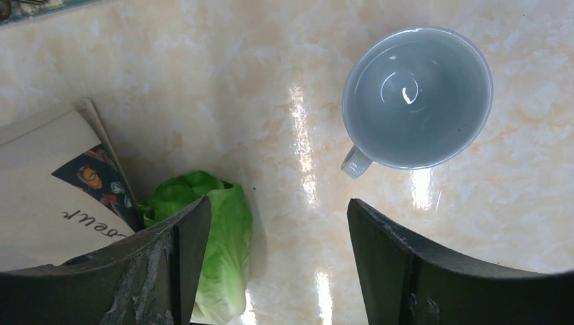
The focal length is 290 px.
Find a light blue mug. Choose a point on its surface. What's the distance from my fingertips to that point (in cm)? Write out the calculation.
Where the fingertips would meet: pixel (279, 205), depth ≈ 14.9 cm
Light blue mug: pixel (417, 94), depth ≈ 24.3 cm
Forward = object depth - fingertip depth = 24.3 - 14.9 = 9.4 cm
Right of the fingertips ≈ 11.3 cm
Down from the fingertips ≈ -7.9 cm
Total distance = √(forward² + right² + down²) = √(9.4² + 11.3² + (-7.9)²) = 16.7 cm
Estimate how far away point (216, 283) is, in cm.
30.1
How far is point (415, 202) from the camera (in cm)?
29.6
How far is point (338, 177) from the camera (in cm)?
30.6
